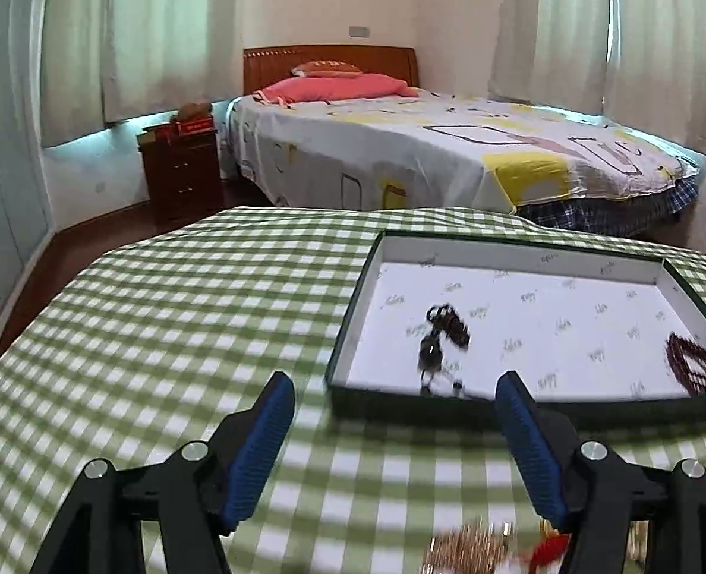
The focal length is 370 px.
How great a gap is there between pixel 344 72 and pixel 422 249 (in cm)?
205.8

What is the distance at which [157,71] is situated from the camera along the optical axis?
1702mm

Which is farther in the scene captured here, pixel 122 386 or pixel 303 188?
pixel 303 188

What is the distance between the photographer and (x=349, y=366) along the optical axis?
0.249m

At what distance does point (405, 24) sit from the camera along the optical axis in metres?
2.365

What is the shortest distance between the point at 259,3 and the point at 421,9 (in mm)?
1280

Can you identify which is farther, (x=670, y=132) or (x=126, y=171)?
(x=126, y=171)

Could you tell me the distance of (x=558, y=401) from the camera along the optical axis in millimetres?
170

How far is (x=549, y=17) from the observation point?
1.343 m

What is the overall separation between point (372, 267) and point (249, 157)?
5.208 ft

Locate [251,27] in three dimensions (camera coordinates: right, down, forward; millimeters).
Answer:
(-734, -1705, 1914)

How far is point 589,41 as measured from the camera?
121.6 cm

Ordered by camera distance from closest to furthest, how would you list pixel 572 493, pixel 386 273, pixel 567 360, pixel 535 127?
1. pixel 572 493
2. pixel 567 360
3. pixel 386 273
4. pixel 535 127

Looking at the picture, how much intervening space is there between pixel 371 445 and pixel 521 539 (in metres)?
0.102

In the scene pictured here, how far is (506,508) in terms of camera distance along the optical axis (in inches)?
6.06

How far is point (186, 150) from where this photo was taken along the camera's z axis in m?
1.786

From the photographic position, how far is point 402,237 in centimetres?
36.6

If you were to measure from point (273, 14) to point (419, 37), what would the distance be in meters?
1.183

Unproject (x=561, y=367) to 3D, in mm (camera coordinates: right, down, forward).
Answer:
(153, 61, 235)

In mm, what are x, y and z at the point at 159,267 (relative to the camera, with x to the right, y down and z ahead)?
(-239, -24, 404)

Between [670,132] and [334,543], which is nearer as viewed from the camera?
[334,543]

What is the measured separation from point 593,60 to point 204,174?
217.8 cm

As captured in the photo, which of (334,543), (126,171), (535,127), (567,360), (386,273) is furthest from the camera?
(126,171)
